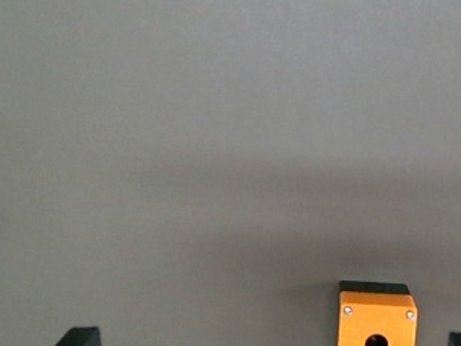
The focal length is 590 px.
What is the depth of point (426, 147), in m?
0.596
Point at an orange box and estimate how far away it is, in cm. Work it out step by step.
Location: (378, 311)
Edge pixels: (338, 331), (414, 334)
Size in the image = √((414 - 338)² + (334 - 331)²) = 76 px
Physical size ≈ 7.2 cm
Distance = focal length × physical size / size in the image = 590 × 7.2 / 76 = 55.9 cm
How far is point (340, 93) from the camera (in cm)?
59.1
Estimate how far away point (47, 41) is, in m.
0.588
